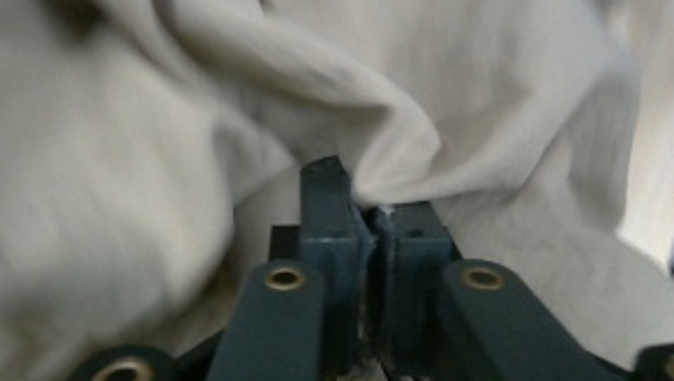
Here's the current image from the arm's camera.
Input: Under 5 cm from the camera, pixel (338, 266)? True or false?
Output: false
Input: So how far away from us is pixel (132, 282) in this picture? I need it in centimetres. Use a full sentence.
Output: The range from the camera to pixel (132, 282) is 9.0 cm.
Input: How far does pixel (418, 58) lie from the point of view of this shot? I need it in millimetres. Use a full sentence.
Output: The camera sees pixel (418, 58) at a depth of 108 mm.
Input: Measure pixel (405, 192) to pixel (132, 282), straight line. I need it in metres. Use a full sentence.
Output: distance from pixel (405, 192) to pixel (132, 282) is roughly 0.052 m
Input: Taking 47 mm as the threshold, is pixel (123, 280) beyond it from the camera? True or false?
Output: true
